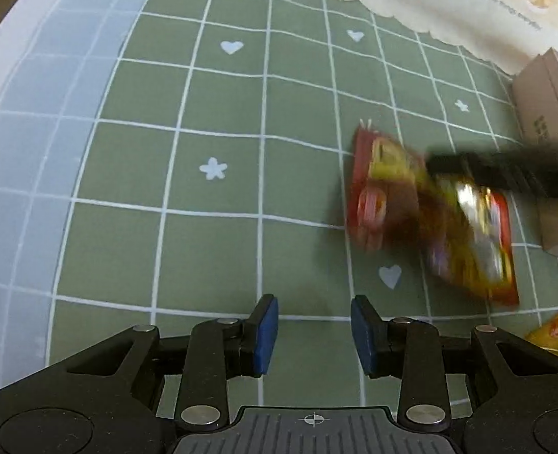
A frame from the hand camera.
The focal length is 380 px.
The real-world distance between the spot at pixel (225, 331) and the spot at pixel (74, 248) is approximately 10.7 centimeters.
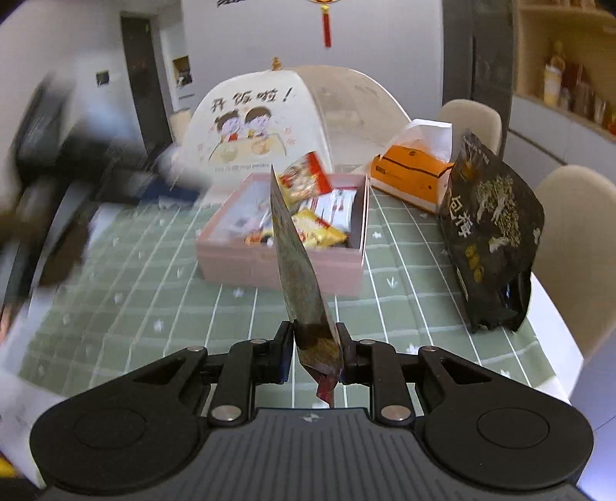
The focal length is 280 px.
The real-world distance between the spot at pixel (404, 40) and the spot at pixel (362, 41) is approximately 28.9 centimeters.
